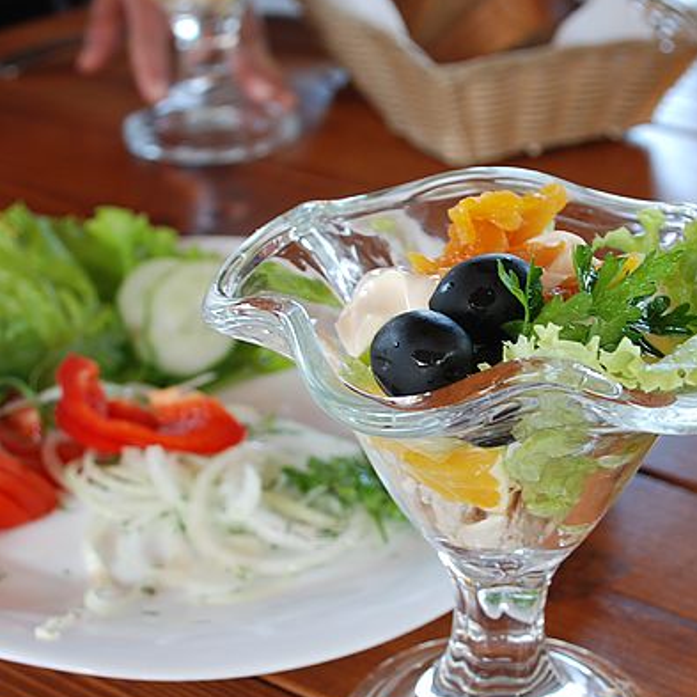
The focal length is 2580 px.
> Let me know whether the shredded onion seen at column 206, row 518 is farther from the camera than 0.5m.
Yes.
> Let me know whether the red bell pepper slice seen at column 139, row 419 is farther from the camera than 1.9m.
No.
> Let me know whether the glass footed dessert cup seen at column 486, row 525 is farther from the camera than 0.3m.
Yes.
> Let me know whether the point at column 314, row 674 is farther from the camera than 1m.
No.
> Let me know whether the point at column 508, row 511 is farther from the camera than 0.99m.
No.
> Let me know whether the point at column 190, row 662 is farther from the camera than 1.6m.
No.
